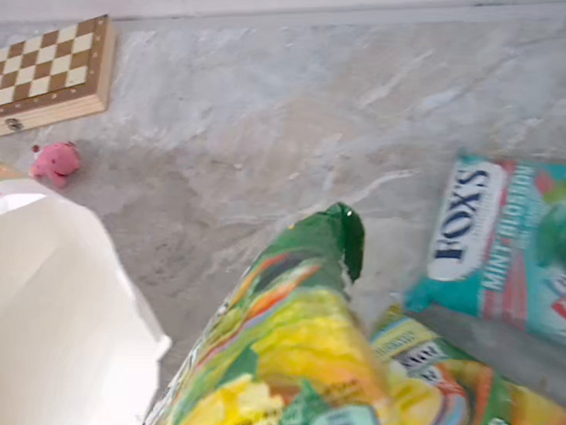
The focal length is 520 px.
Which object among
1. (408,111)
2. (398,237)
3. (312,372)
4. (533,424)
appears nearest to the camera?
(312,372)

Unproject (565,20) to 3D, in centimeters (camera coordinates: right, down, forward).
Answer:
(21.1, -13.9, 56.5)

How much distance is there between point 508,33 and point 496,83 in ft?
0.17

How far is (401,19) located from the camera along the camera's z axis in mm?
598

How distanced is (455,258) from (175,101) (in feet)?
1.07

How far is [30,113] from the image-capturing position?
0.59 meters

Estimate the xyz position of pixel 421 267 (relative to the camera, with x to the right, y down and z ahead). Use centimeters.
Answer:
(9.7, 4.4, 45.9)

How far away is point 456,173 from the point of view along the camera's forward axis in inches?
18.20

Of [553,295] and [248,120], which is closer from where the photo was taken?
[553,295]

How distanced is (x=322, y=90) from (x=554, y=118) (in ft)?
0.59

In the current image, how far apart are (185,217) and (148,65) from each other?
0.708ft

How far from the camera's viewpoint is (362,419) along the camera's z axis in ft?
0.24

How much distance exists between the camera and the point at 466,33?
1.886 ft

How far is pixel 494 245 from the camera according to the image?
0.42m

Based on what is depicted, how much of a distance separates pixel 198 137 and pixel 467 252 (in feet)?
0.89

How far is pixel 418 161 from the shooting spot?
0.51 metres

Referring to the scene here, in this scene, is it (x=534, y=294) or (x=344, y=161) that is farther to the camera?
(x=344, y=161)

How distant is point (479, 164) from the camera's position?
0.46m

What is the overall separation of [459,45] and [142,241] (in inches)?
12.72

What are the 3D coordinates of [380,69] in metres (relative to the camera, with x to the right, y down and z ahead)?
(0.076, -0.118, 0.570)

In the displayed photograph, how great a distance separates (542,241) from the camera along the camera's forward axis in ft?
1.39

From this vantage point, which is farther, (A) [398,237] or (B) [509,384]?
(A) [398,237]

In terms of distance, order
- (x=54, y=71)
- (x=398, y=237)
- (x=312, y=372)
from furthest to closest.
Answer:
(x=54, y=71) > (x=398, y=237) > (x=312, y=372)
